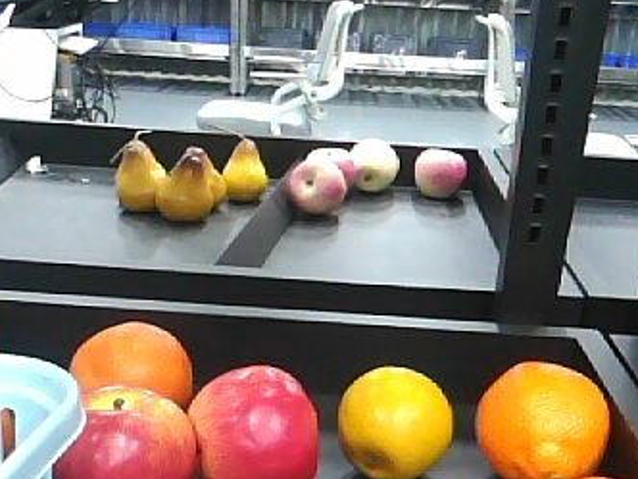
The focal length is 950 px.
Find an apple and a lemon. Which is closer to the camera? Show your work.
Apple: at (127, 468), depth ≈ 56.2 cm
Lemon: at (396, 420), depth ≈ 64.7 cm
Depths: 56.2 < 64.7
Closer to the camera: apple
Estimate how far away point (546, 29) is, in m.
0.723
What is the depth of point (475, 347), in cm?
83.2
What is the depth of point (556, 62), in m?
0.735
